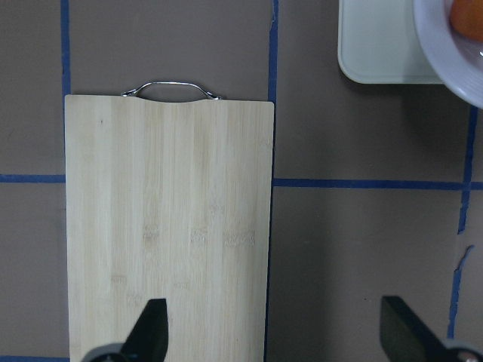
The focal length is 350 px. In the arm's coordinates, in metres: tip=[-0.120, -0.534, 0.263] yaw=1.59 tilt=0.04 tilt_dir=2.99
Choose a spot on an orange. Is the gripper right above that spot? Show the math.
Orange: at (466, 11)
Spot straight below the gripper: (254, 215)
Offset right in the picture ≈ 0.204 m
Offset up in the picture ≈ 0.205 m
Picture right, in the arm's axes = (cos(yaw), sin(yaw)) = (cos(1.59), sin(1.59)) = (-0.019, 1.000)
Picture up, in the arm's axes = (-sin(yaw), cos(yaw)) = (-1.000, -0.019)
Move = offset right × picture right + offset up × picture up = 0.204 × (-0.019, 1.000) + 0.205 × (-1.000, -0.019) = (-0.209, 0.200) m
New position = tip + move = (-0.120, -0.534) + (-0.209, 0.200) = (-0.329, -0.334) m
Length of the move = √((-0.209)² + 0.200²) = 0.289 m
Lined up (within 0.02 m)? 0.289 ≥ 0.02, so no
